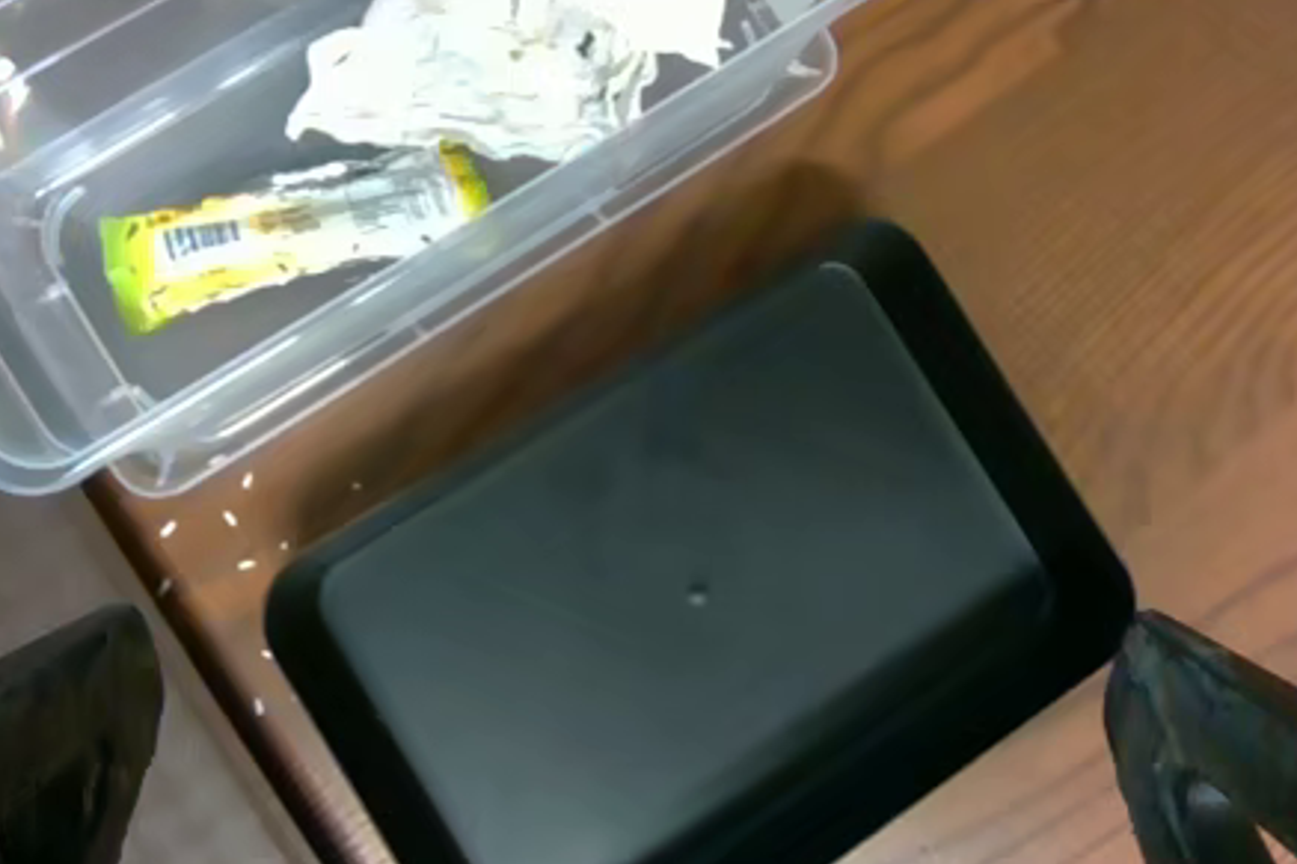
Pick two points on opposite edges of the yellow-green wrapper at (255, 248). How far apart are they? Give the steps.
Physical size ≈ 13.5 cm
Edge pixels: (108, 280), (486, 199)
Apparent size = √((486 − 108)² + (280 − 199)²) = 387 px
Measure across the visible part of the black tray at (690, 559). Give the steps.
Physical size ≈ 28.1 cm
Edge pixels: (378, 822), (1032, 430)
Apparent size = √((1032 − 378)² + (822 − 430)²) = 762 px
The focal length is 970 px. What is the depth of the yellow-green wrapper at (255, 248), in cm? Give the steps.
Distance from the camera = focal length × physical size ÷ apparent size = 970 × 13.5 ÷ 387 = 33.8 cm
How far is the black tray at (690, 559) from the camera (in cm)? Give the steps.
Distance from the camera = focal length × physical size ÷ apparent size = 970 × 28.1 ÷ 762 = 35.8 cm
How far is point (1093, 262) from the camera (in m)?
0.407
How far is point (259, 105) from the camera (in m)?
0.376
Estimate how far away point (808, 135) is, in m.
0.402
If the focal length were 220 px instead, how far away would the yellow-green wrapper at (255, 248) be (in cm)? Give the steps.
Distance from the camera = focal length × physical size ÷ apparent size = 220 × 13.5 ÷ 387 = 7.7 cm
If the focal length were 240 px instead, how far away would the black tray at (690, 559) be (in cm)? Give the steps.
Distance from the camera = focal length × physical size ÷ apparent size = 240 × 28.1 ÷ 762 = 8.9 cm
